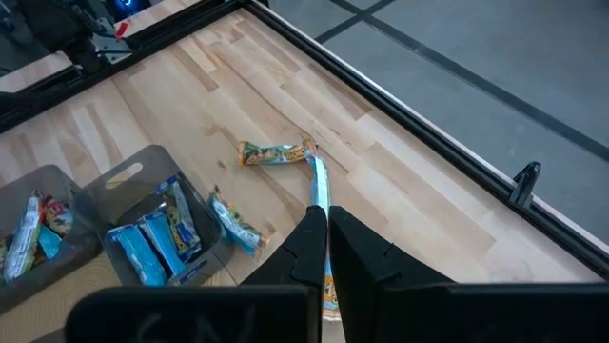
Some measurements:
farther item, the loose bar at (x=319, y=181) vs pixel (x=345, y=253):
the loose bar at (x=319, y=181)
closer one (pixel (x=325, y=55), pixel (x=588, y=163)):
pixel (x=325, y=55)
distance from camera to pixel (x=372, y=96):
55 centimetres
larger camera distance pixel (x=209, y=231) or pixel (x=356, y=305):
pixel (x=209, y=231)
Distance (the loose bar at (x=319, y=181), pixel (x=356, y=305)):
38 centimetres
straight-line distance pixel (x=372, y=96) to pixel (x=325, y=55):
14 centimetres
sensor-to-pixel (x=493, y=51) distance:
181 centimetres
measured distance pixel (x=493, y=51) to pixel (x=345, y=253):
218 centimetres
